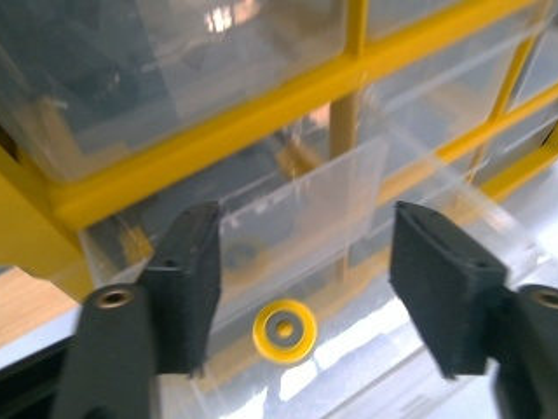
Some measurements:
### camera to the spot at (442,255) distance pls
3.1 in

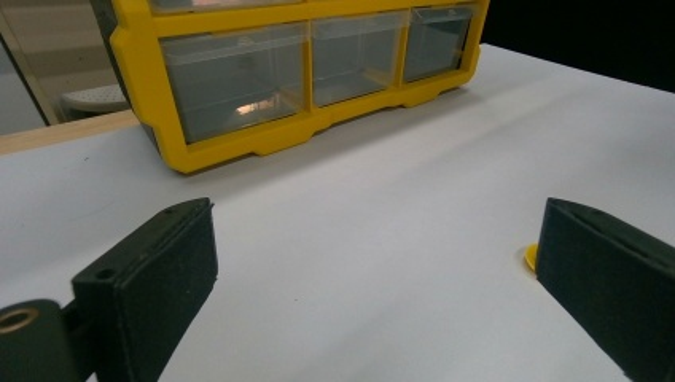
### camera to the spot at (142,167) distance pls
11.4 in

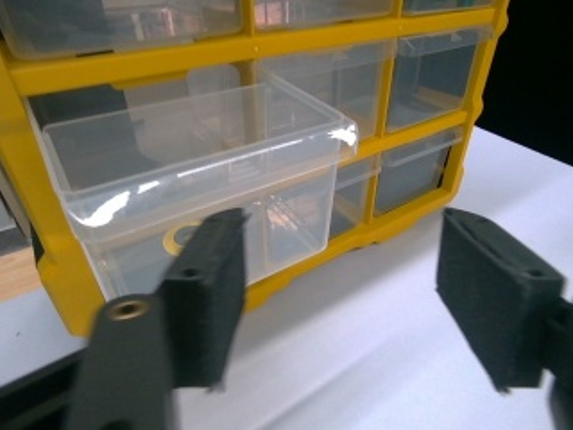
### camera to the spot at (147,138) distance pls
8.3 in

